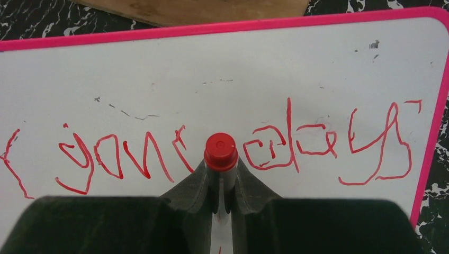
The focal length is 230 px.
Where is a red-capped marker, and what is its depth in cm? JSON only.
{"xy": [226, 174], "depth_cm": 9.4}
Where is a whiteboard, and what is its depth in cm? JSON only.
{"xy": [328, 83], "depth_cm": 14.8}
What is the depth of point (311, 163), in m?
0.167
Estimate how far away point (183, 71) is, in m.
0.145
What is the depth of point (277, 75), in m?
0.146
